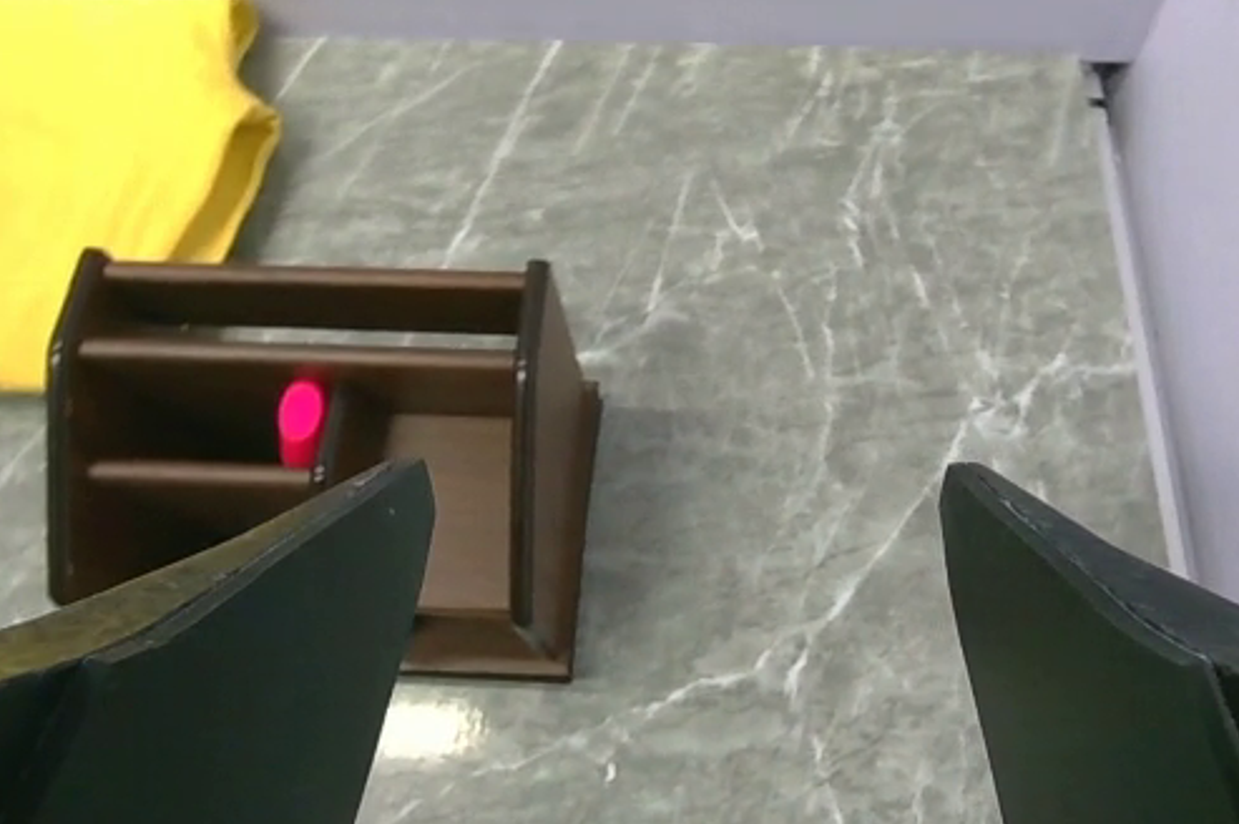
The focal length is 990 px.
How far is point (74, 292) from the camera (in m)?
0.379
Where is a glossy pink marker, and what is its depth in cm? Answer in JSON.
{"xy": [302, 410], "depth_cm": 37.8}
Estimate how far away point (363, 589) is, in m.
0.122
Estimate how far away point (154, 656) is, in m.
0.079
